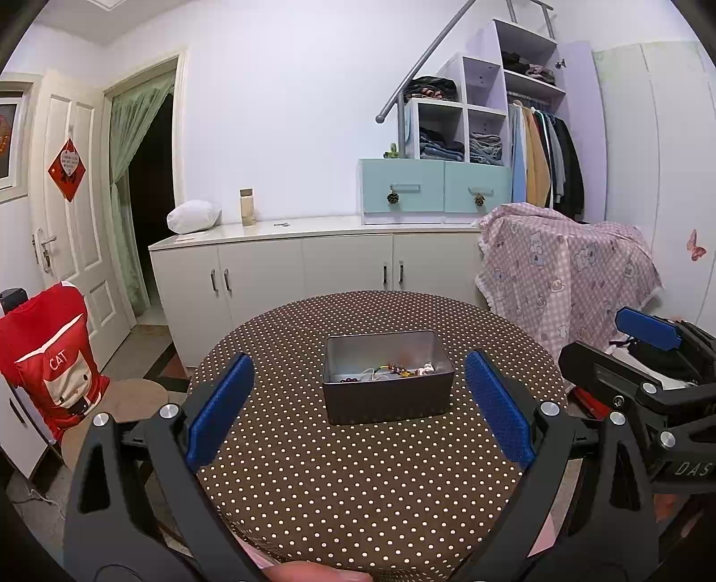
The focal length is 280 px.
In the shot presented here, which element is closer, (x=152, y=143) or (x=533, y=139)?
(x=533, y=139)

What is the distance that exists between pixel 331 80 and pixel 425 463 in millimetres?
1659

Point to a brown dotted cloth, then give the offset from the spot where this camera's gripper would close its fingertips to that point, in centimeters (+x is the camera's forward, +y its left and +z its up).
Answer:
(349, 483), offset (7.9, 1.0, -16.2)

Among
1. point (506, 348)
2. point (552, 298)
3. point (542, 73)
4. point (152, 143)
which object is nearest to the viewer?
point (506, 348)

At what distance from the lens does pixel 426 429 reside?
272mm

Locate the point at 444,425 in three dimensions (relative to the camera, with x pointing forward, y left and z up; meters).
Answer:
(0.275, -0.097, -0.171)

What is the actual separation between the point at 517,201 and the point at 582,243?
1.631ft

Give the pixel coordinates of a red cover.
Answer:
(53,358)

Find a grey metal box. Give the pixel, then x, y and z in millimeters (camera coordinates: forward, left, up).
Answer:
[387,400], at (275, -29, -133)

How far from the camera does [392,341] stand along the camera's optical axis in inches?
14.05

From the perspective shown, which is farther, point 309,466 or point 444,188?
point 444,188

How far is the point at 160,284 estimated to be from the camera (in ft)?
3.593

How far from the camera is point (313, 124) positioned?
4.386 ft

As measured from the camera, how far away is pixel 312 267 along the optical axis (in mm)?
1133

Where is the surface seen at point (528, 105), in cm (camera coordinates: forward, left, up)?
(118.0, -99.9, 101.6)

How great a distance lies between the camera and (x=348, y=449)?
0.250 metres

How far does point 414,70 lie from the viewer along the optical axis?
0.999 metres

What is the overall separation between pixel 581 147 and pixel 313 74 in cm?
155.6

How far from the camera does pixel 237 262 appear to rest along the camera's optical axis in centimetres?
110.1

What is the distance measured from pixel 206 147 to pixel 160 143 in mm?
659
